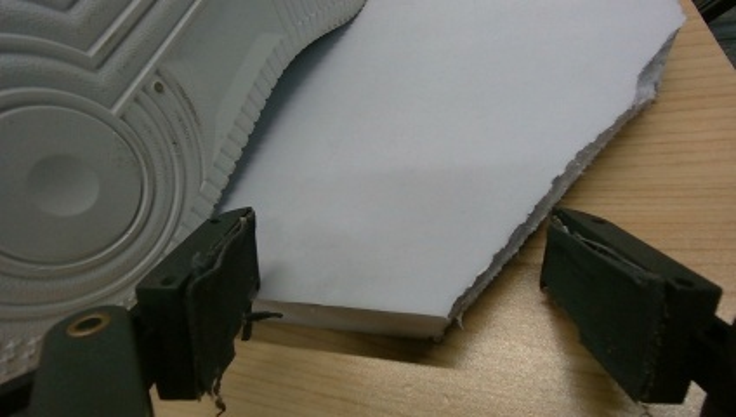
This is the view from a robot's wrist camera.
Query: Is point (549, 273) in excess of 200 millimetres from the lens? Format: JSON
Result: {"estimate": false}
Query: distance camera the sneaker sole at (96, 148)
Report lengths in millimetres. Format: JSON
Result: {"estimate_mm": 90}
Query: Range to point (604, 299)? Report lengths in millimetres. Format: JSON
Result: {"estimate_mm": 68}
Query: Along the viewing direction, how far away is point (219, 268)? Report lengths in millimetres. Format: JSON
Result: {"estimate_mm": 74}
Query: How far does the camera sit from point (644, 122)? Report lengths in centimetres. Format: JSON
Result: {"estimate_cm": 13.0}
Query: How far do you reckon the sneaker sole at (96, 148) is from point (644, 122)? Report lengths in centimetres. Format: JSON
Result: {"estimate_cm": 16.7}
